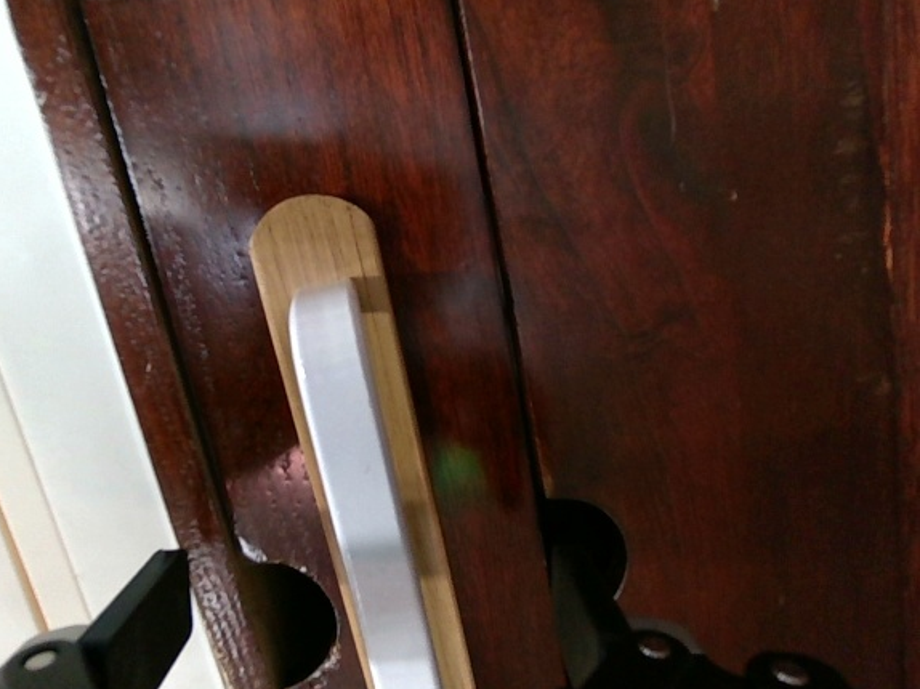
Looking at this frame, how far are the fingertips from the white loop handle at (361, 495)? Answer: about 3.9 cm
